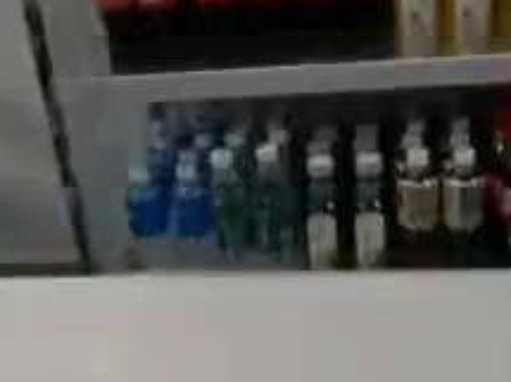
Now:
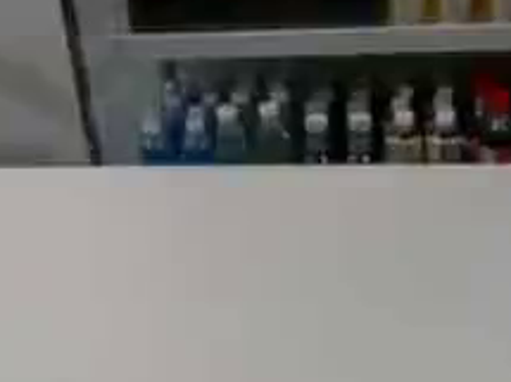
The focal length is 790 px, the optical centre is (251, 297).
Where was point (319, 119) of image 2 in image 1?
[323, 162]
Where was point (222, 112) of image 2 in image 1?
[216, 157]
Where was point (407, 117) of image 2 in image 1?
[421, 156]
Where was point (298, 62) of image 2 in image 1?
[299, 100]
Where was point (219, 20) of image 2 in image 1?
[209, 57]
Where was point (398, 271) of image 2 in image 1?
out of view
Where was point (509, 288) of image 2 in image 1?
out of view
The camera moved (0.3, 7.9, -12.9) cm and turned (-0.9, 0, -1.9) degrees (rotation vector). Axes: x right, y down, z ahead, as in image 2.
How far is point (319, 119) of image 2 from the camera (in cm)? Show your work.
Match in image 1: (323, 162)
Lens distortion: small
Corrected for the turn = (323, 162) rotated by (0.9, 0, 1.9) degrees = (328, 152)
Disparity in y = 152 - 119 = 33 px
Pixels from centre = 152 - 297 = -145 px
Depth = (focal length × move down - pixels from centre × move ahead) / disparity = (790 × 7.9 - (-145) × (-12.9)) / 33 = (6241 - 1870.5) / 33 = 4370.5 / 33 = 132.4 cm
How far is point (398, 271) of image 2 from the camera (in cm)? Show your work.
Match in image 1: out of view, so can't triangulate
Depth ≈ 45.0 cm
